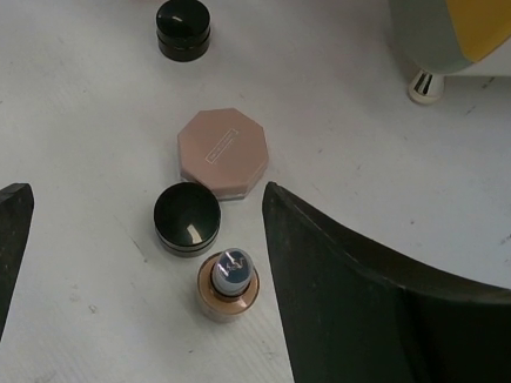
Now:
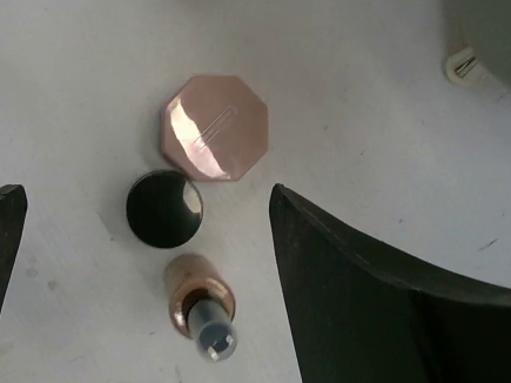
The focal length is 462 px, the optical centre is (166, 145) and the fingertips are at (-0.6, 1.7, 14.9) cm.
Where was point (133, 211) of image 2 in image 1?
[158, 222]
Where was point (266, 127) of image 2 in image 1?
[264, 142]
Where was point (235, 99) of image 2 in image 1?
[235, 124]
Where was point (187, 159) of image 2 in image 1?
[201, 171]
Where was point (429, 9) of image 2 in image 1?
[382, 56]
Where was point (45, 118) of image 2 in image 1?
[84, 166]
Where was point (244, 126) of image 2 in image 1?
[246, 143]
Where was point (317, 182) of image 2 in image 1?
[323, 195]
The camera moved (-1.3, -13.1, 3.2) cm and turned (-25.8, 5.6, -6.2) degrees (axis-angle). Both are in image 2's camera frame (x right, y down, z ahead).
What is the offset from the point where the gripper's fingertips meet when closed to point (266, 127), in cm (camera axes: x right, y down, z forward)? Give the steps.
In image 1: (264, 142)
Lens distortion: small
Without the rotation = (264, 142) rotated by (25.8, -5.6, 6.2) degrees = (237, -70)
Parallax in y = -70 - 127 = -197 px
Pixels from centre = -70 - 145 = -215 px
Depth = (focal length × move down - pixels from centre × move ahead) / parallax = (462 × (-13.1) - (-215) × 3.2) / (-197) = (-6052.2 - (-688)) / (-197) = -5364.2 / (-197) = 27.2 cm
Right of the camera = (x - centre x) × depth / focal length = (266 - 166) × 27.2 / 462 = 5.9 cm
Down from the camera = (y - centre y) × depth / focal length = (127 - 145) × 27.2 / 462 = -1.1 cm
Offset = (right, down, depth) - fingertips = (5.9, -1.1, 27.2) - (-0.6, 1.7, 14.9) = (6.5, -2.8, 12.3) cm
Between the fingers? no
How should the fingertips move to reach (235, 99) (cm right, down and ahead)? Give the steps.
In image 1: (235, 124)
Lens distortion: small
Without the rotation = (235, 124) rotated by (25.8, -5.6, 6.2) degrees = (209, -96)
Parallax in y = -96 - 99 = -195 px
Pixels from centre = -96 - 145 = -241 px
Depth = (focal length × move down - pixels from centre × move ahead) / parallax = (462 × (-13.1) - (-241) × 3.2) / (-195) = (-6052.2 - (-771.2)) / (-195) = -5281 / (-195) = 27.1 cm
Right of the camera = (x - centre x) × depth / focal length = (235 - 166) × 27.1 / 462 = 4.0 cm
Down from the camera = (y - centre y) × depth / focal length = (99 - 145) × 27.1 / 462 = -2.7 cm
Offset = (right, down, depth) - fingertips = (4.0, -2.7, 27.1) - (-0.6, 1.7, 14.9) = (4.6, -4.4, 12.2) cm
Between the fingers? no
